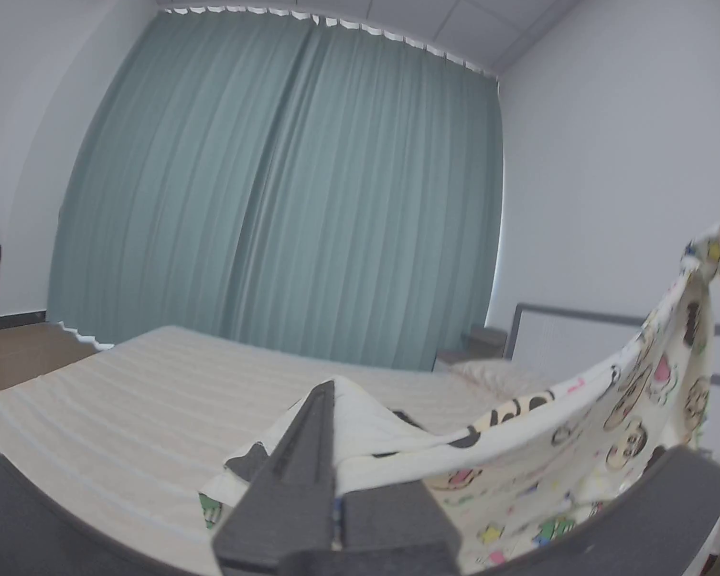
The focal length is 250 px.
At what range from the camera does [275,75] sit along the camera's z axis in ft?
4.175

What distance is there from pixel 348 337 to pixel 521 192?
157.6 cm

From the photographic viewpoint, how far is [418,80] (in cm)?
152.0

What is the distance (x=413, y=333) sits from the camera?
1636 millimetres

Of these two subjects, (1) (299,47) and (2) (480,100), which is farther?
(2) (480,100)

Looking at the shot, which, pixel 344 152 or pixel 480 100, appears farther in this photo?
pixel 480 100

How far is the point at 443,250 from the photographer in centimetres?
164.5

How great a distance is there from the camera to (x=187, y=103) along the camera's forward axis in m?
1.153

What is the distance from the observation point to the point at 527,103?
1397 mm

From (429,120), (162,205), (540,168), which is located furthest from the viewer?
(429,120)

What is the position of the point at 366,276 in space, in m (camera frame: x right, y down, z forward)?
(0.042, -0.071, 1.524)

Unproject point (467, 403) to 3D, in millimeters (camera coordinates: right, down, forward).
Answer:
(445, 480, 954)

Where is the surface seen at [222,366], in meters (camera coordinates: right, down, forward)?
(-0.502, 0.304, 0.830)

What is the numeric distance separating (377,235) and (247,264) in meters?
0.810

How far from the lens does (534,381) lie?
3.370 feet

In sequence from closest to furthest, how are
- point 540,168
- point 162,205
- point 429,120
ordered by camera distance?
point 162,205 → point 540,168 → point 429,120

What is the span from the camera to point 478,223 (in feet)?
5.602

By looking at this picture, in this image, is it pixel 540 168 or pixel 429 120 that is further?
pixel 429 120

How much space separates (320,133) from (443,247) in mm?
1114

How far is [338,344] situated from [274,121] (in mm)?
1497

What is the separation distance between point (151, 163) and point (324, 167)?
118.3 centimetres

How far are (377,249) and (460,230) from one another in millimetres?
644

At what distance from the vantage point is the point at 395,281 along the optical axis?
1.572 metres
